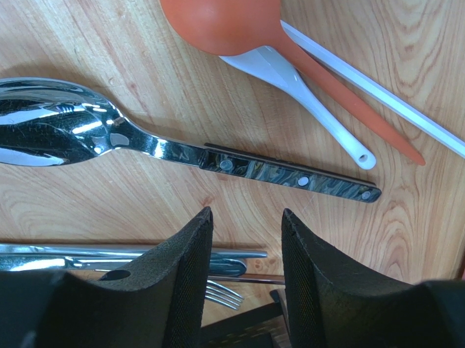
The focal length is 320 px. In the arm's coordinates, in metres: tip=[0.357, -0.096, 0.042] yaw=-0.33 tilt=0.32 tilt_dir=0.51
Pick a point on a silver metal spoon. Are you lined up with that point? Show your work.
Silver metal spoon: at (24, 124)
Spot straight below the gripper: (233, 172)
Error right in the image ≈ -0.084 m
Error up in the image ≈ 0.046 m
Image right, in the arm's axes = (cos(yaw), sin(yaw)) = (cos(-0.33), sin(-0.33)) = (0.946, -0.324)
Image up, in the arm's axes = (-sin(yaw), cos(yaw)) = (0.324, 0.946)
Move = error right × image right + error up × image up = -0.084 × (0.946, -0.324) + 0.046 × (0.324, 0.946) = (-0.065, 0.071) m
Target = tip + move = (0.357, -0.096) + (-0.065, 0.071) = (0.292, -0.025) m
Distance to move = √((-0.065)² + 0.071²) = 0.096 m
Lined up (within 0.02 m)? 0.096 ≥ 0.02, so no
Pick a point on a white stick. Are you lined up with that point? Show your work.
White stick: at (400, 105)
Spot straight below the gripper: (233, 172)
Error right in the image ≈ 0.088 m
Error up in the image ≈ 0.036 m
Image right, in the arm's axes = (cos(yaw), sin(yaw)) = (cos(-0.33), sin(-0.33)) = (0.946, -0.324)
Image up, in the arm's axes = (-sin(yaw), cos(yaw)) = (0.324, 0.946)
Move = error right × image right + error up × image up = 0.088 × (0.946, -0.324) + 0.036 × (0.324, 0.946) = (0.095, 0.006) m
Target = tip + move = (0.357, -0.096) + (0.095, 0.006) = (0.452, -0.090) m
Distance to move = √(0.095² + 0.006²) = 0.095 m
Lined up (within 0.02 m)? 0.095 ≥ 0.02, so no
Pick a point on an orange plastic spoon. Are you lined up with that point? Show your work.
Orange plastic spoon: at (224, 21)
Spot straight below the gripper: (233, 172)
Error right in the image ≈ -0.004 m
Error up in the image ≈ 0.080 m
Image right, in the arm's axes = (cos(yaw), sin(yaw)) = (cos(-0.33), sin(-0.33)) = (0.946, -0.324)
Image up, in the arm's axes = (-sin(yaw), cos(yaw)) = (0.324, 0.946)
Move = error right × image right + error up × image up = -0.004 × (0.946, -0.324) + 0.080 × (0.324, 0.946) = (0.022, 0.077) m
Target = tip + move = (0.357, -0.096) + (0.022, 0.077) = (0.379, -0.019) m
Distance to move = √(0.022² + 0.077²) = 0.080 m
Lined up (within 0.02 m)? 0.080 ≥ 0.02, so no
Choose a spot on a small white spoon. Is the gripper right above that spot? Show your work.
Small white spoon: at (297, 98)
Spot straight below the gripper: (233, 172)
Error right in the image ≈ 0.030 m
Error up in the image ≈ 0.044 m
Image right, in the arm's axes = (cos(yaw), sin(yaw)) = (cos(-0.33), sin(-0.33)) = (0.946, -0.324)
Image up, in the arm's axes = (-sin(yaw), cos(yaw)) = (0.324, 0.946)
Move = error right × image right + error up × image up = 0.030 × (0.946, -0.324) + 0.044 × (0.324, 0.946) = (0.043, 0.032) m
Target = tip + move = (0.357, -0.096) + (0.043, 0.032) = (0.400, -0.064) m
Distance to move = √(0.043² + 0.032²) = 0.054 m
Lined up (within 0.02 m)? 0.054 ≥ 0.02, so no
